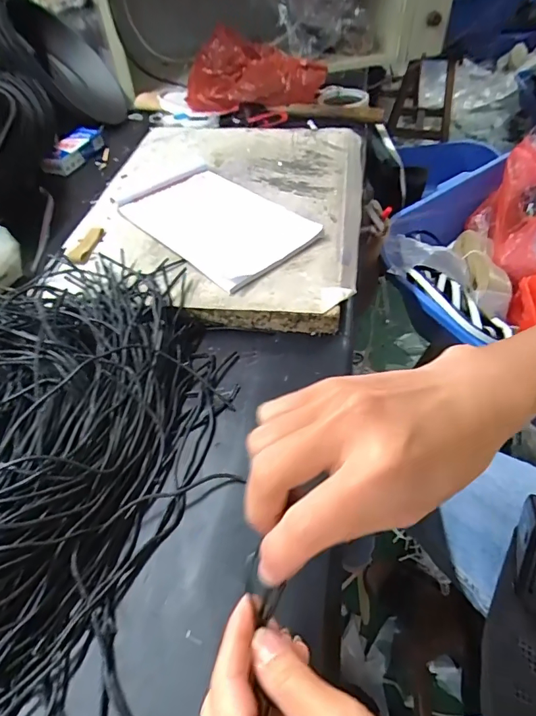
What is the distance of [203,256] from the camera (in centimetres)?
58.6

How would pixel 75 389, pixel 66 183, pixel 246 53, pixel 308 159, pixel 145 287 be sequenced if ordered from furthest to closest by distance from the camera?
pixel 246 53
pixel 66 183
pixel 308 159
pixel 145 287
pixel 75 389

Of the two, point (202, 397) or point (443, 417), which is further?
point (202, 397)

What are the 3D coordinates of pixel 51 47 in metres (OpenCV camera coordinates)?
(-0.391, -0.561, 0.783)

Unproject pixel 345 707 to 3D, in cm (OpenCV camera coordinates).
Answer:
(3.0, 13.6, 16.8)

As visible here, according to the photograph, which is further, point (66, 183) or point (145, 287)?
point (66, 183)

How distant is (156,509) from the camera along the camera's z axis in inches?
12.07

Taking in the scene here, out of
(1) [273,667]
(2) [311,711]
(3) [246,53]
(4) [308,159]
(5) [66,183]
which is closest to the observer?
(2) [311,711]

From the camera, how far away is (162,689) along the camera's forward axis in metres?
0.230

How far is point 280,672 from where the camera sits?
19.0 cm

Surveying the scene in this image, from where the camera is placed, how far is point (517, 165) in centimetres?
71.5

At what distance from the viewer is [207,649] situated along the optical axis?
0.238 metres

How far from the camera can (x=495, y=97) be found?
2326 millimetres

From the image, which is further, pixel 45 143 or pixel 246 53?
pixel 246 53

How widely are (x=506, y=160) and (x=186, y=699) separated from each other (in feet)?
2.880

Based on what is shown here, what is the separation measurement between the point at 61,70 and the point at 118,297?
692mm

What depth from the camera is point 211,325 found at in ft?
1.344

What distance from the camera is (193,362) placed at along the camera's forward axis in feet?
1.263

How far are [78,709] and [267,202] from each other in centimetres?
46.8

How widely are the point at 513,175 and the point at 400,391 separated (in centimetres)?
71.5

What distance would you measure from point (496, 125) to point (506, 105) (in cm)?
14.2

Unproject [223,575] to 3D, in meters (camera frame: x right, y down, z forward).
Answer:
(-0.027, 0.131, 0.261)

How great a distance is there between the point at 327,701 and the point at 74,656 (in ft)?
0.530
